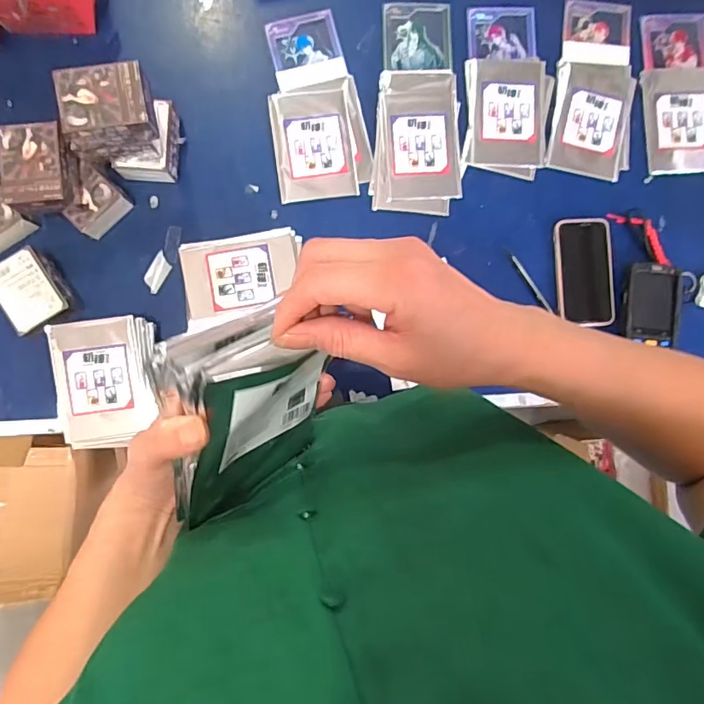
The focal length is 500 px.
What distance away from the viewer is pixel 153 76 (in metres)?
0.703

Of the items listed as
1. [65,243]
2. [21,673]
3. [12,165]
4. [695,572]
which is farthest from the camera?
[65,243]

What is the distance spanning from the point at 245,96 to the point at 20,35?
0.316m

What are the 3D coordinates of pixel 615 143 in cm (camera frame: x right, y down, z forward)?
(38.9, -30.8, 73.3)

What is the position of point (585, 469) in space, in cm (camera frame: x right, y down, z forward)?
(13.1, 6.6, 28.0)

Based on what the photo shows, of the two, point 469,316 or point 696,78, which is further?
point 696,78

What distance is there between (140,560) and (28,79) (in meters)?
0.701

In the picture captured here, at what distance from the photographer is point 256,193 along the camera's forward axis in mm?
705

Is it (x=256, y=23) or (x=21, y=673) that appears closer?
(x=21, y=673)

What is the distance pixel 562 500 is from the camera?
0.251m

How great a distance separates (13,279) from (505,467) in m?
0.648

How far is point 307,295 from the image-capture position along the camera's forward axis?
23.5cm

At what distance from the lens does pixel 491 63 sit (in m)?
0.735

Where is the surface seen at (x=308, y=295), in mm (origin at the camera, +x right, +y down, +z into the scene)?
(-21, -27, 235)

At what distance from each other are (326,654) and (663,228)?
2.575 feet

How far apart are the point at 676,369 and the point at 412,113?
21.92 inches

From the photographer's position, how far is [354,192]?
0.707 metres

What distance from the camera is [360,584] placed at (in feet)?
0.721

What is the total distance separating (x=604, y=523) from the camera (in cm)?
23.5

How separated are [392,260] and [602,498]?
0.162 metres

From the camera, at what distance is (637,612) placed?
0.635 feet

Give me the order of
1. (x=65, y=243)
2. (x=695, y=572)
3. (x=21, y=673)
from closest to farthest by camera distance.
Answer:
(x=695, y=572), (x=21, y=673), (x=65, y=243)

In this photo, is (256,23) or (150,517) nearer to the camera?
(150,517)
